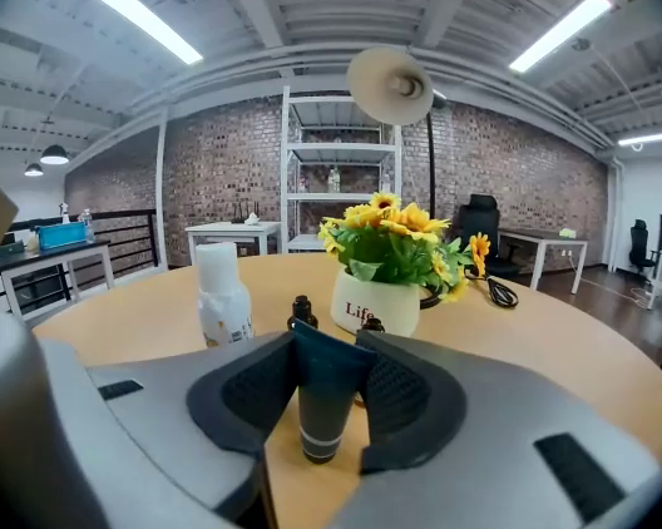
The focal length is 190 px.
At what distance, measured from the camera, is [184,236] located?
7.821 ft

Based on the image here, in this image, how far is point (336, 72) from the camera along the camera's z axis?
162.2 centimetres

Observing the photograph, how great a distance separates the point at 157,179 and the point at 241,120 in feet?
5.054

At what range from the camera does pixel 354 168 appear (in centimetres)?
197.6

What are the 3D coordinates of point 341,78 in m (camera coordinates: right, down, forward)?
(0.135, -2.234, 1.640)

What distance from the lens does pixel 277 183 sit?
82.74 inches

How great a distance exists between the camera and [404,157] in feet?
6.270

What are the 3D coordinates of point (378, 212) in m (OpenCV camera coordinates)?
(0.053, -0.058, 0.202)

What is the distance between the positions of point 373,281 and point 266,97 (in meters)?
2.766

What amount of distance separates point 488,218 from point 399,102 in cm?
210.9

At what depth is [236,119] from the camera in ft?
6.152

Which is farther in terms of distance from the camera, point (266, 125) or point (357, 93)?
point (266, 125)

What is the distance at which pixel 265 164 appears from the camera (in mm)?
2040

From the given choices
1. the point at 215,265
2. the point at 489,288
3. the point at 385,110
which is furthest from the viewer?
the point at 489,288

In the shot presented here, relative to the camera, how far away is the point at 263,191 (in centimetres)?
213.5

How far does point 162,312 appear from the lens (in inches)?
10.28

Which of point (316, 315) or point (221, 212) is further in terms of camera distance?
point (221, 212)

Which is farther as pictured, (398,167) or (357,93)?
(398,167)

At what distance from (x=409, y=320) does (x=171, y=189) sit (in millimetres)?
3383

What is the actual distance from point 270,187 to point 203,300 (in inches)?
91.34

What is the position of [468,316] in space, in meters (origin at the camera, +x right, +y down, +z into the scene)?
(0.227, 0.092, 0.275)

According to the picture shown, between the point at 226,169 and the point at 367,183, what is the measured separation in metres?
1.825

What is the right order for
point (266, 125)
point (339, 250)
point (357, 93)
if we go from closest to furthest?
1. point (339, 250)
2. point (357, 93)
3. point (266, 125)
